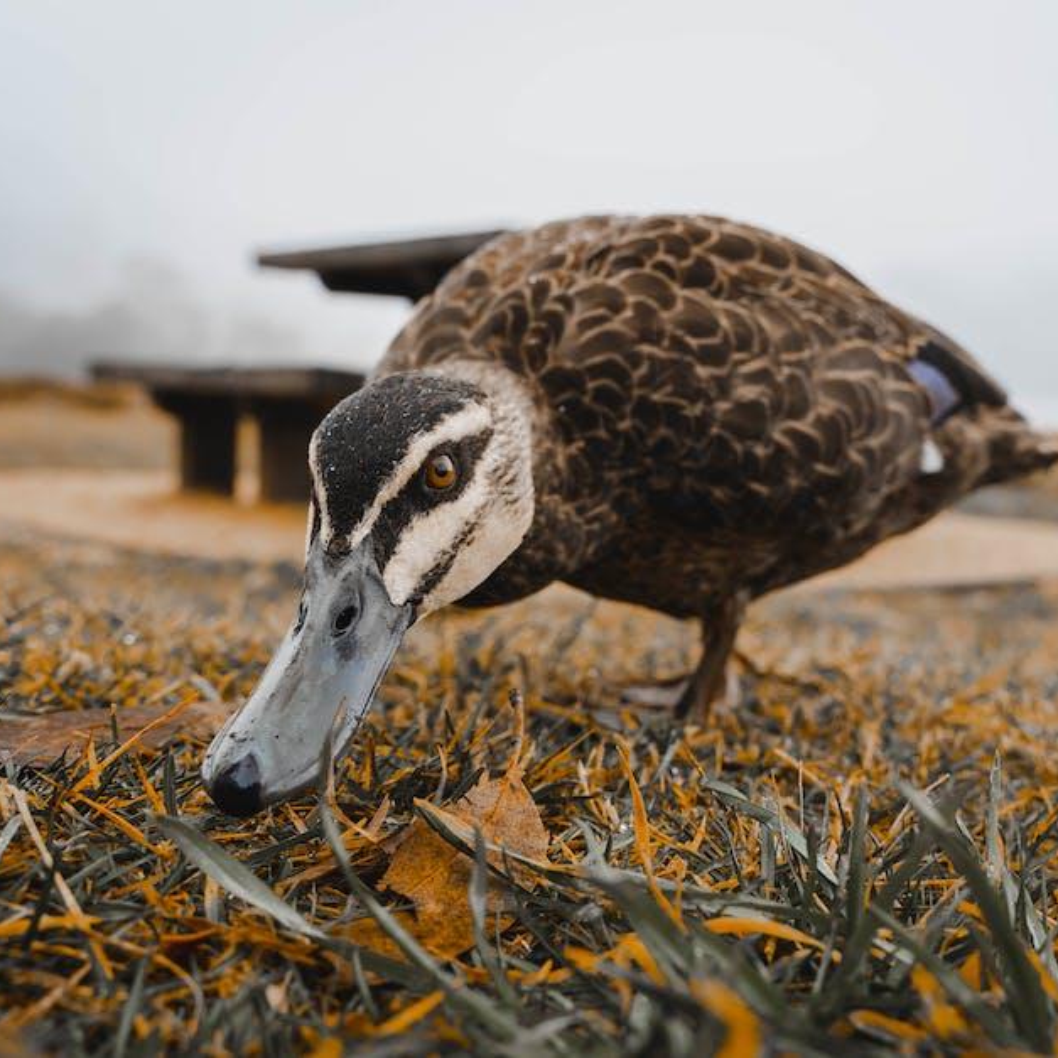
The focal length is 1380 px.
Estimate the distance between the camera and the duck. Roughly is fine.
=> 52 centimeters
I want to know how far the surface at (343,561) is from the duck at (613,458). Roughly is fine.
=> 13 centimeters
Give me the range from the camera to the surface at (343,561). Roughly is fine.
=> 42 centimeters
